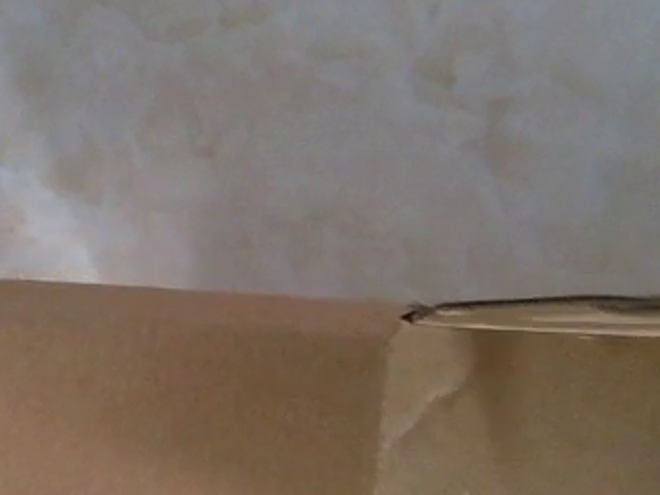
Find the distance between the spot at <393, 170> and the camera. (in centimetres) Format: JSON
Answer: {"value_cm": 25.9}
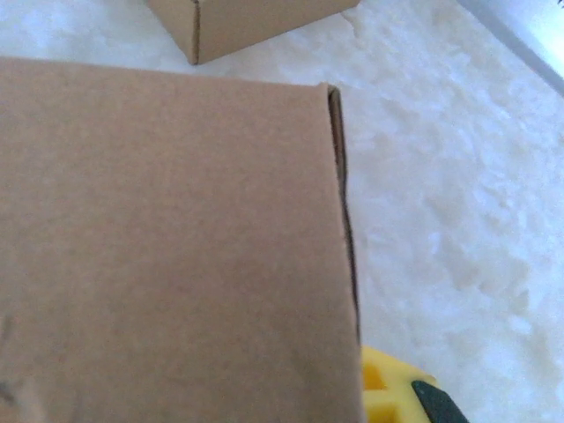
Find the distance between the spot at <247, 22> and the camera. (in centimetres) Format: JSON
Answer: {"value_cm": 22.3}
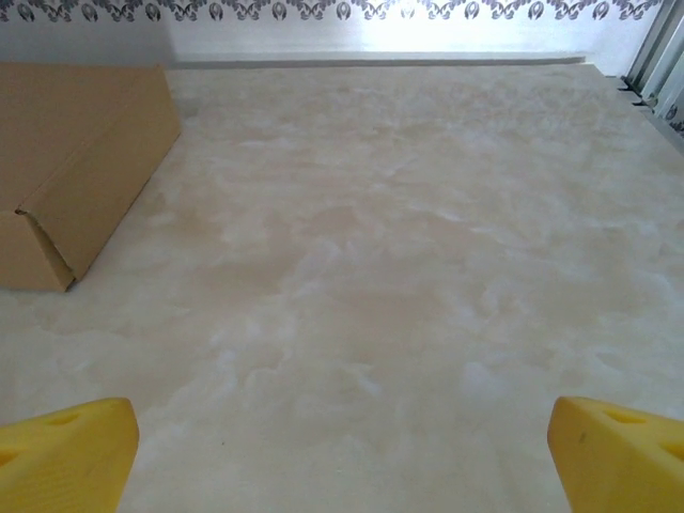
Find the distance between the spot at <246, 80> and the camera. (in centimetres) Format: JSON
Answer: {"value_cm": 38.2}
